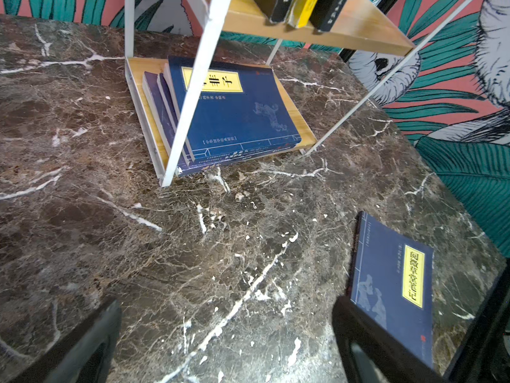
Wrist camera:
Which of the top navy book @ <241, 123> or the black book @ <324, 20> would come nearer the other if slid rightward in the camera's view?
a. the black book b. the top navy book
b
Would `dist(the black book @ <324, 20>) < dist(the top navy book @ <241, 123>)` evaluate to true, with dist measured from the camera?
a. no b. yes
b
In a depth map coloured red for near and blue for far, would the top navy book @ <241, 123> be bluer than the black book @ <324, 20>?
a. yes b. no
a
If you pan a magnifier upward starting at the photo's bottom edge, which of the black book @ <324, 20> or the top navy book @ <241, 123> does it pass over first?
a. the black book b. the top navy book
b
